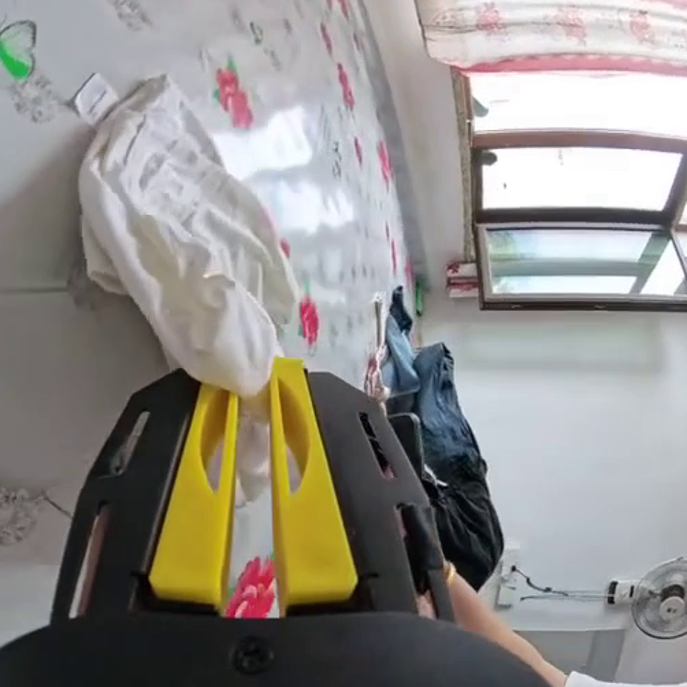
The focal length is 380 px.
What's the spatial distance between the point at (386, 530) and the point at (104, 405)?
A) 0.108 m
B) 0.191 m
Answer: B
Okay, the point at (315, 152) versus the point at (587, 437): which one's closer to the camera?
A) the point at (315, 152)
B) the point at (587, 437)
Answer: A
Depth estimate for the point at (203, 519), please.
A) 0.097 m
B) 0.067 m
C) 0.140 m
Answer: B
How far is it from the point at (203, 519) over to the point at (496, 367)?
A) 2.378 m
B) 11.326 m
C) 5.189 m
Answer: A
